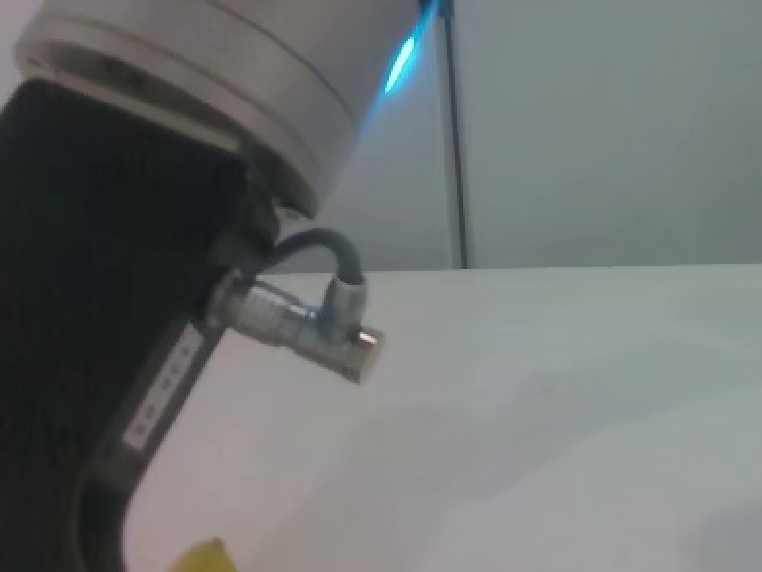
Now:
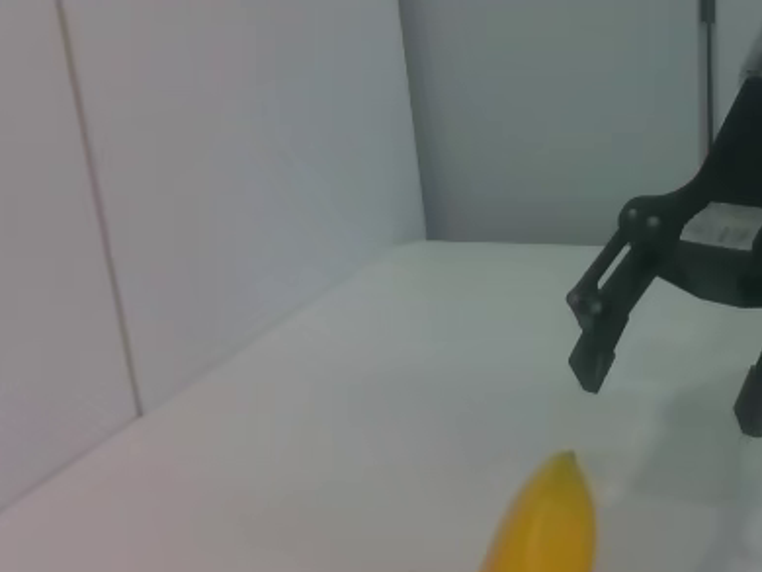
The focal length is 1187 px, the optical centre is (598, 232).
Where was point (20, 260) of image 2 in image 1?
out of view
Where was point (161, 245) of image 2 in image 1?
out of view
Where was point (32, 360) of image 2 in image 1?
out of view
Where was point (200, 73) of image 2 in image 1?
out of view
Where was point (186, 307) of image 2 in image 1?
out of view
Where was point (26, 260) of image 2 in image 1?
out of view
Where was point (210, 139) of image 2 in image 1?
out of view
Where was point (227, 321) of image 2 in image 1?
out of view
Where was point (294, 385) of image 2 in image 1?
out of view
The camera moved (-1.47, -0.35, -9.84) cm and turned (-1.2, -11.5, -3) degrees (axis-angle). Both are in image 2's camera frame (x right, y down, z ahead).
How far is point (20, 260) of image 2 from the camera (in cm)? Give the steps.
Same point in image 1: out of view, so can't triangulate
Depth by eye ≈ 57.8 cm
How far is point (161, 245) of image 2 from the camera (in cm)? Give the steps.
Same point in image 1: out of view, so can't triangulate
Depth by eye ≈ 67.8 cm
